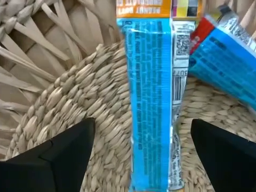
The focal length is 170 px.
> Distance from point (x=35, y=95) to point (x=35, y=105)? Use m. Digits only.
0.006
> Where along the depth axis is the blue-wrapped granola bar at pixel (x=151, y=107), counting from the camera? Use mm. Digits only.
103
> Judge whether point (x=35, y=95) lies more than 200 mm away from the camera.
no
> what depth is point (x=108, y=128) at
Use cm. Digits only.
12.0
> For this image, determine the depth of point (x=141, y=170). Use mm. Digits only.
122
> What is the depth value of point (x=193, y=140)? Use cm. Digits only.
10.3
